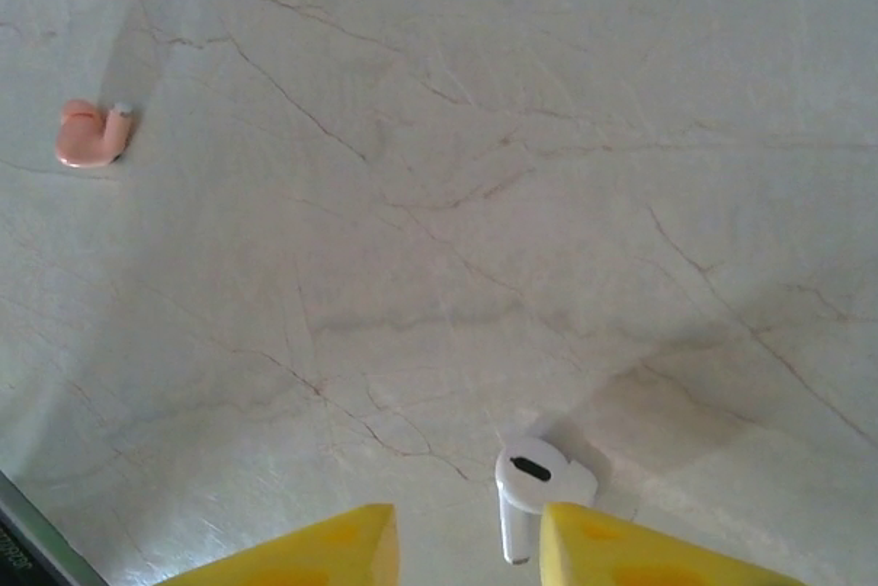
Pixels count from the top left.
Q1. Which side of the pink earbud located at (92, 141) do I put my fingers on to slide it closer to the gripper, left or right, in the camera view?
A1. left

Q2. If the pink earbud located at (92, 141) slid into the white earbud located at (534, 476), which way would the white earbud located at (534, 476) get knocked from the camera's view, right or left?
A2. right

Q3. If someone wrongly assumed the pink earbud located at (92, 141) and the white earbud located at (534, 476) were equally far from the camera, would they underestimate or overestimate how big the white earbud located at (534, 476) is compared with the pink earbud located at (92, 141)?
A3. overestimate

